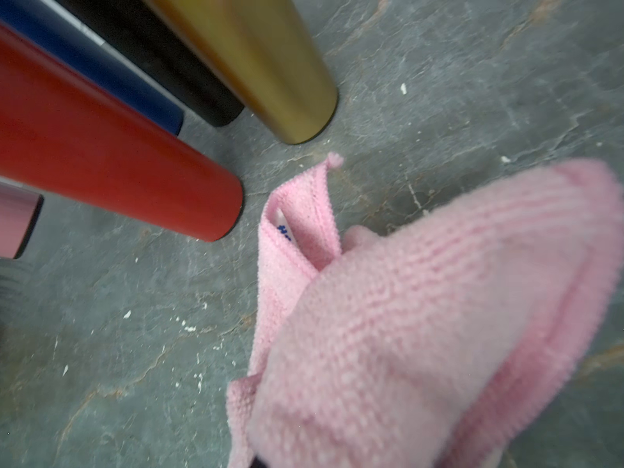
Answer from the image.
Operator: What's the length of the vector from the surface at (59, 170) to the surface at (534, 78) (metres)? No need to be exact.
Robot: 0.26 metres
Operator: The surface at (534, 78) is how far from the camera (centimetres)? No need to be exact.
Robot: 15 centimetres
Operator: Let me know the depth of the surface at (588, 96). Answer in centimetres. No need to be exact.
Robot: 13 centimetres
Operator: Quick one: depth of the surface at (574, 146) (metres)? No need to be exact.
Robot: 0.13 metres
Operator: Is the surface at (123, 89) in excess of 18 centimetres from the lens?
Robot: yes
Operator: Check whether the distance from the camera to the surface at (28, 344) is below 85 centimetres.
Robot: yes
